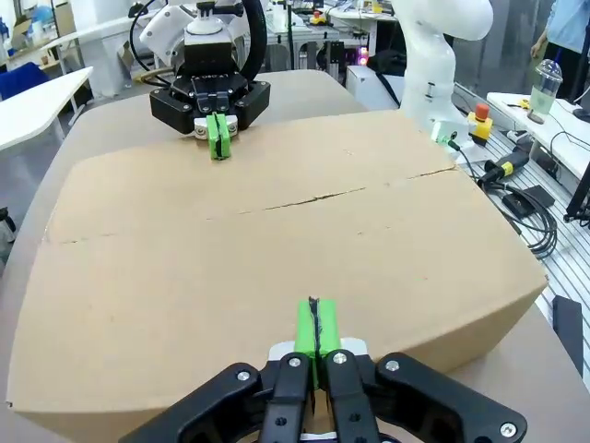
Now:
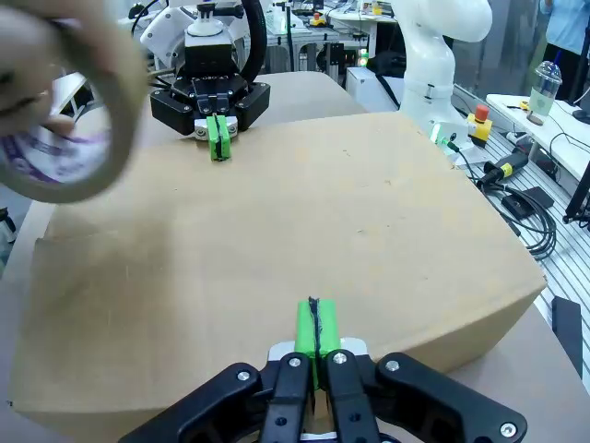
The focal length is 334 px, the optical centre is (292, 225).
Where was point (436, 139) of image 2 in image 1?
[437, 138]
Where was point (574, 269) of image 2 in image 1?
[575, 268]
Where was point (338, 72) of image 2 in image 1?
[339, 70]
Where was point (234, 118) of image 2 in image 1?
[234, 117]
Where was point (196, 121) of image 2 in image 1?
[196, 120]
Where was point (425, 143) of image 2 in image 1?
[425, 142]
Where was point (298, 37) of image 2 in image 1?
[298, 35]
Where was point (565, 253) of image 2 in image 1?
[566, 252]
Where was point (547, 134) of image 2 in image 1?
[547, 132]
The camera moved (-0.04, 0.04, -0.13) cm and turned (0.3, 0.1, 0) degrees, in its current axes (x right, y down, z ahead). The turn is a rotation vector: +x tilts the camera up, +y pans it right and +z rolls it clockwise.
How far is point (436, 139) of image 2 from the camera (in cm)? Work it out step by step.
Same point in image 1: (437, 138)
Lens distortion: too large to triangulate
Estimated depth ≈ 68.7 cm
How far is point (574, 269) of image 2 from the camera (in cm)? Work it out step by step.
Same point in image 1: (575, 268)
Lens distortion: too large to triangulate
Estimated depth ≈ 48.0 cm
